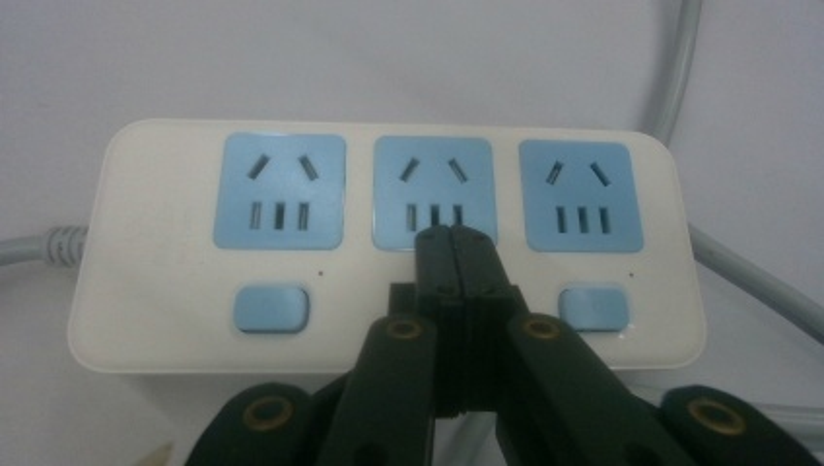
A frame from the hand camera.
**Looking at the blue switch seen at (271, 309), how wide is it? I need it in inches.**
0.5

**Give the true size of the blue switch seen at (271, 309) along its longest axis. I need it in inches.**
0.7

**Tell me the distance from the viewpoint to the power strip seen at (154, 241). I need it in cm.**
11.0

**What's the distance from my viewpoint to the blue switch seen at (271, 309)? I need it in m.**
0.105

